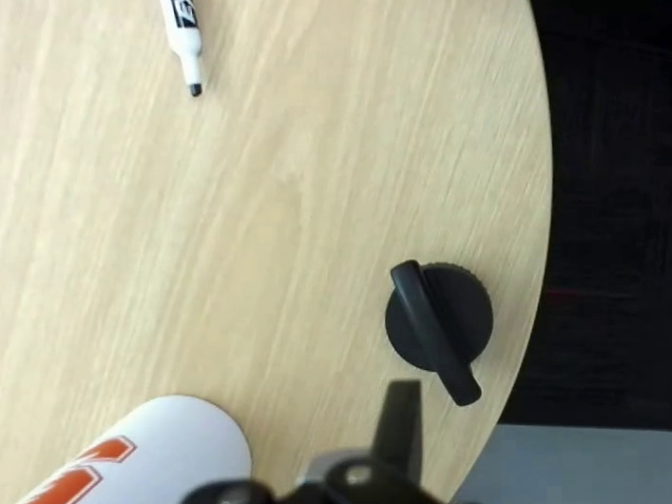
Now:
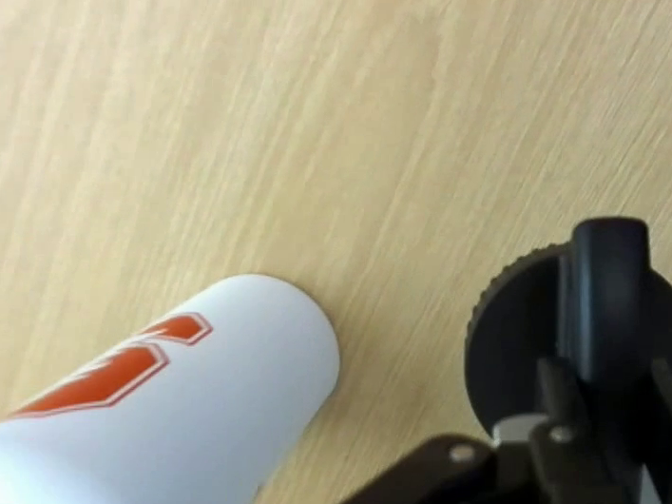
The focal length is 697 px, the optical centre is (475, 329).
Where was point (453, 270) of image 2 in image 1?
[337, 370]
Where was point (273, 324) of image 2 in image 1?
[189, 436]
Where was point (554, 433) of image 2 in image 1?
[351, 474]
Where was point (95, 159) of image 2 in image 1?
[24, 318]
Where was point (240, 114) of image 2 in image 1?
[146, 269]
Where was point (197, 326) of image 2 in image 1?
[123, 446]
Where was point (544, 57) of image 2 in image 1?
[382, 201]
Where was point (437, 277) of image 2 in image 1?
[324, 377]
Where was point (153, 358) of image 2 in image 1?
[89, 477]
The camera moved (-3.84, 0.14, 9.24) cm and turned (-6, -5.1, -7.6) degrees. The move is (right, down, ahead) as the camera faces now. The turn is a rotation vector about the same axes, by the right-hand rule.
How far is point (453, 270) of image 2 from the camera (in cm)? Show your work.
Same point in image 1: (337, 370)
Lens distortion: small
Corrected for the turn = (337, 370) rotated by (6, 5.1, 7.6) degrees = (401, 283)
Parallax in x = 401 − 453 = -52 px
Pixels from centre = 401 − 475 = -74 px
Depth = (focal length × move right − pixels from centre × move ahead) ÷ parallax = (697 × (-3.84) − (-74) × 9.24) ÷ (-52) = (-2676.48 − (-683.76)) ÷ (-52) = -1992.72 ÷ (-52) = 38.3 cm
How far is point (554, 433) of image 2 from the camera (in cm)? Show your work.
Same point in image 1: (351, 474)
Lens distortion: small
Corrected for the turn = (351, 474) rotated by (6, 5.1, 7.6) degrees = (403, 385)
Parallax in x = 403 − 554 = -151 px
Pixels from centre = 403 − 475 = -72 px
Depth = (focal length × move right − pixels from centre × move ahead) ÷ parallax = (697 × (-3.84) − (-72) × 9.24) ÷ (-151) = (-2676.48 − (-665.28)) ÷ (-151) = -2011.2 ÷ (-151) = 13.3 cm
